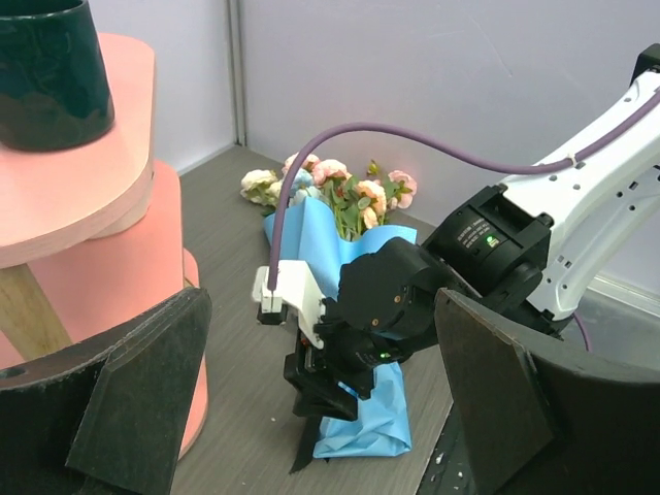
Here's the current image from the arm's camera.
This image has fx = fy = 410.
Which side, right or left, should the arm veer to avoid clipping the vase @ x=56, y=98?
right
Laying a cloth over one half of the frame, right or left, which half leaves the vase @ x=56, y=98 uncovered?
right
